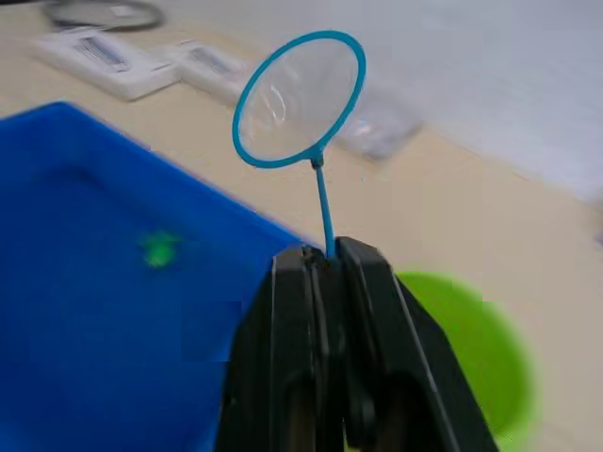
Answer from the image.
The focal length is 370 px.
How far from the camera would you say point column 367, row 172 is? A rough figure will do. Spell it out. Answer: forty-eight centimetres
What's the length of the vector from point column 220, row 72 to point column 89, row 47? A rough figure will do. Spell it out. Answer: nineteen centimetres
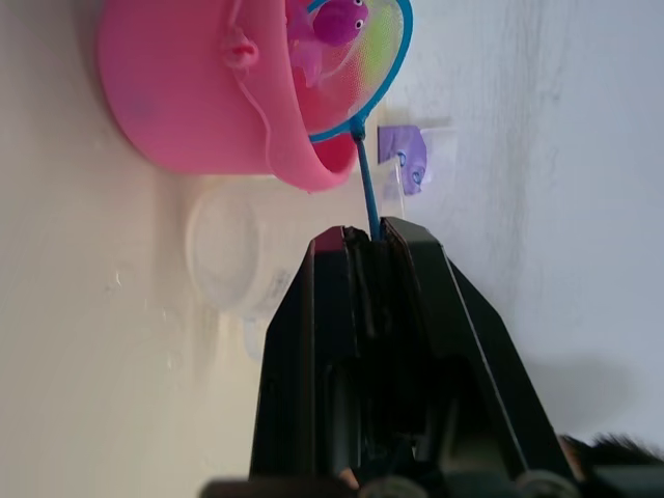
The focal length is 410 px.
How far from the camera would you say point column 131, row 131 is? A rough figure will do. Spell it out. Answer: eighteen centimetres
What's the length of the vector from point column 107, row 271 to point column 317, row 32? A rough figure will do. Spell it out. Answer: thirteen centimetres
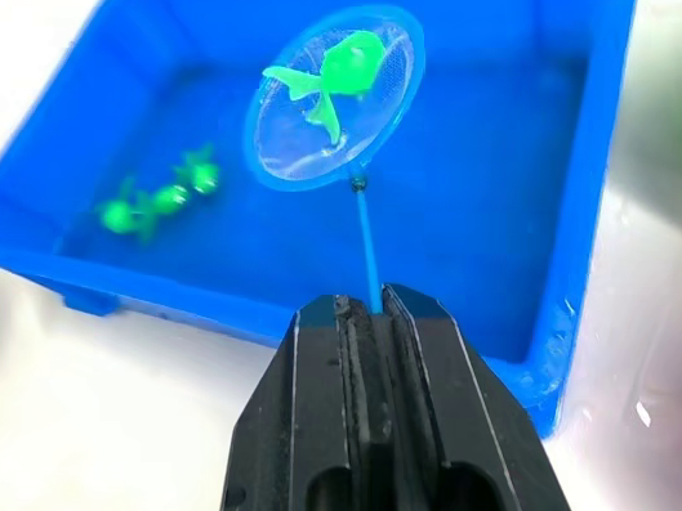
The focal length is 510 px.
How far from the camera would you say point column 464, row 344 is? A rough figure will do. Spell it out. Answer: seven centimetres
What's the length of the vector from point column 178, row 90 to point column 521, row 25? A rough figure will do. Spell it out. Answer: twenty-four centimetres
